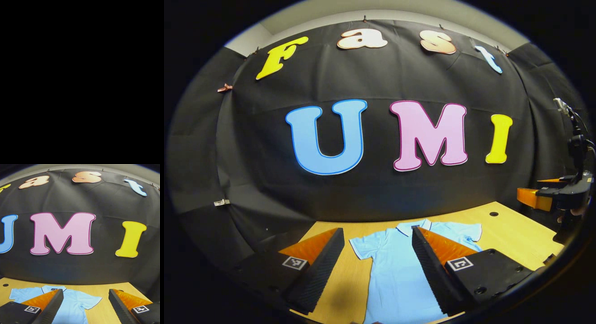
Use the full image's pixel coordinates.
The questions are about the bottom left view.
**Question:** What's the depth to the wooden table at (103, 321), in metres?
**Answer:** 0.285 metres

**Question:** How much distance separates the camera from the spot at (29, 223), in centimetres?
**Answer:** 50.2 centimetres

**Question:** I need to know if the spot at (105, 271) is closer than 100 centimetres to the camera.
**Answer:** Yes

